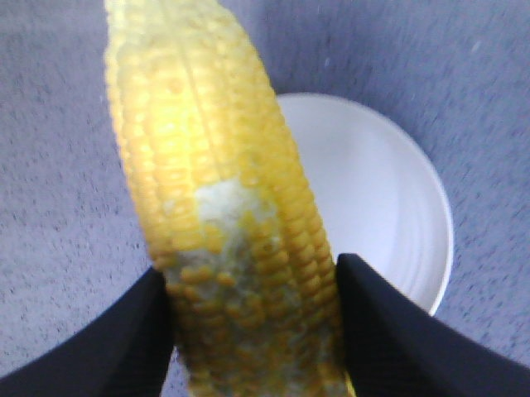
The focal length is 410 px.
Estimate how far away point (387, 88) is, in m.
0.303
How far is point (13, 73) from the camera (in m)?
0.375
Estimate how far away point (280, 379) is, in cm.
9.9
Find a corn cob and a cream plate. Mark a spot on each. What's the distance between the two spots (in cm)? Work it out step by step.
Corn cob: pixel (224, 198), depth ≈ 9.2 cm
Cream plate: pixel (383, 204), depth ≈ 27.8 cm
Offset in the image plane ≈ 9.6 cm
Depth offset = 27.8 − 9.2 = 18.6 cm
Distance = √(offset in the image plane² + depth offset²) = √(9.6² + 18.6²) = 20.9 cm
